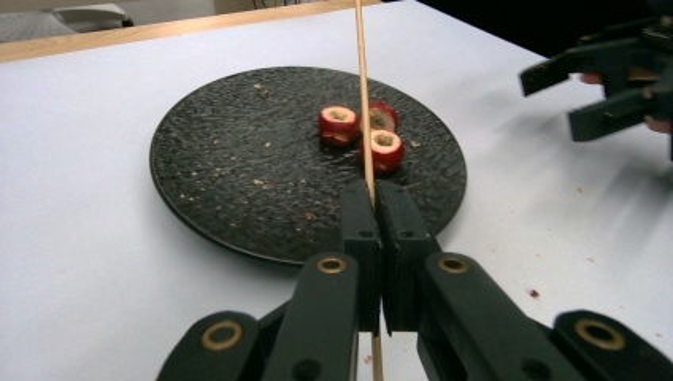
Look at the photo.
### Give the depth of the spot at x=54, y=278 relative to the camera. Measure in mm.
roughly 168 mm

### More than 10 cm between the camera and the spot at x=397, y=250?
no

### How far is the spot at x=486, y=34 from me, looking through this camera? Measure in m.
roughly 0.50 m

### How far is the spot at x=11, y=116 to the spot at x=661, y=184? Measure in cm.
roughly 51 cm

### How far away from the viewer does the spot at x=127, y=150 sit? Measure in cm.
roughly 24 cm

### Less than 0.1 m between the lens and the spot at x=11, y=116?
no

